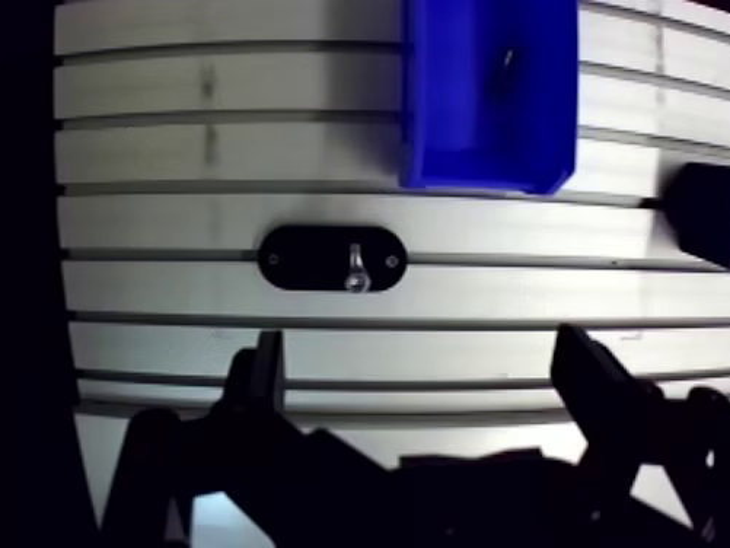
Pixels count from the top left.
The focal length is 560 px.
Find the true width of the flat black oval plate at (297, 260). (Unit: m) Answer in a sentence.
The flat black oval plate at (297, 260) is approximately 0.045 m in width.
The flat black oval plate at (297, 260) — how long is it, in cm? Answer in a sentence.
Along its longest axis, the flat black oval plate at (297, 260) measures 10.6 cm.
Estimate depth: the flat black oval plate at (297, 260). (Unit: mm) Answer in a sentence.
Looking through the camera, the flat black oval plate at (297, 260) is about 385 mm away.
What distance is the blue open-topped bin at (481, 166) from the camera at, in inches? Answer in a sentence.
Looking through the camera, the blue open-topped bin at (481, 166) is about 14.3 in away.
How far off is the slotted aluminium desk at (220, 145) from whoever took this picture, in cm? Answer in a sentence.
From where the picture was taken, the slotted aluminium desk at (220, 145) is about 38.1 cm away.
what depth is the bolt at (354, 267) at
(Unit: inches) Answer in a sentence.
From the viewpoint of this photo, the bolt at (354, 267) is 14.7 in away.
